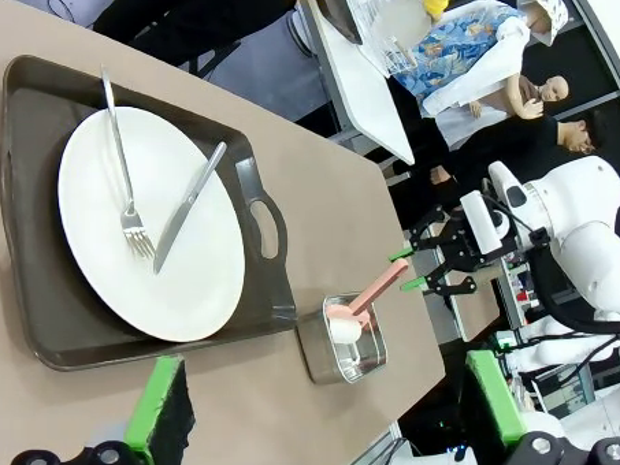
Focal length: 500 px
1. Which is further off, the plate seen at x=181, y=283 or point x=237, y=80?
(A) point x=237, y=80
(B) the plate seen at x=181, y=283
(A) point x=237, y=80
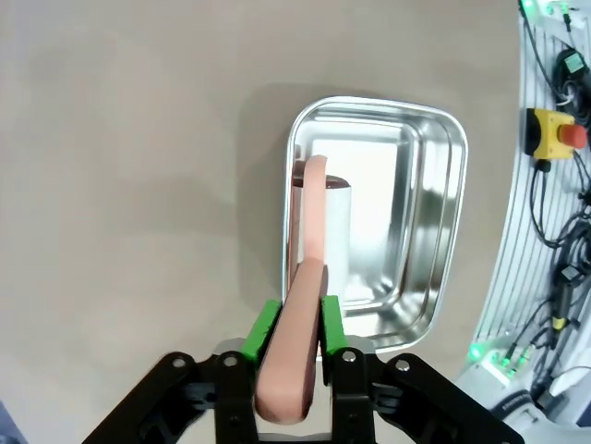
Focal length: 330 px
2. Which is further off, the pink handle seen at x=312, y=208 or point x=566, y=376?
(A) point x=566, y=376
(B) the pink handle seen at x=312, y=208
(A) point x=566, y=376
